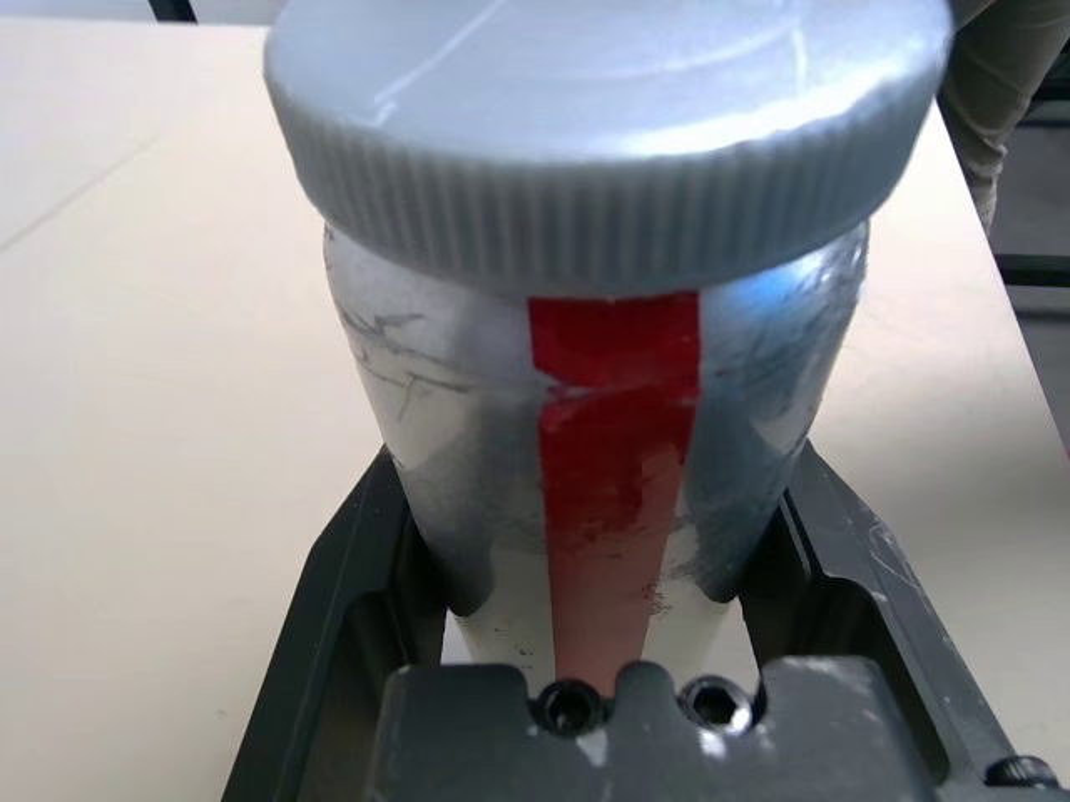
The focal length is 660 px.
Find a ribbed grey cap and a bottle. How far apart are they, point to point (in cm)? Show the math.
Ribbed grey cap: at (507, 146), depth: about 4.4 cm
Bottle: at (596, 208), depth: about 4.4 cm
Offset across the image: about 0.7 cm
Depth offset = 4.4 - 4.4 = 0.0 cm
Distance = sqrt(offset across the image^2 + depth offset^2) = sqrt(0.7^2 + 0.0^2) = 0.7 cm
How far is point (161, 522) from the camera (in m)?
0.27
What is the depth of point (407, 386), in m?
0.06
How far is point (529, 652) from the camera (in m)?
0.09
